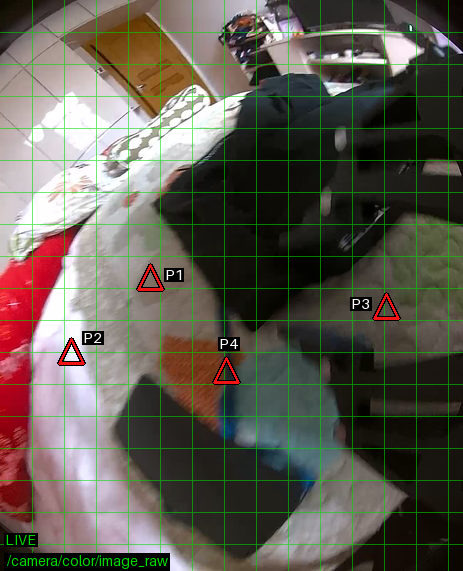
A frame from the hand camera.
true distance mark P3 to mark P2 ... 373 mm
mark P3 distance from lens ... 107 mm
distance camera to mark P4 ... 136 mm
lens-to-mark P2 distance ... 255 mm
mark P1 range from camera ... 232 mm
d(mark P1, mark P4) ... 145 mm
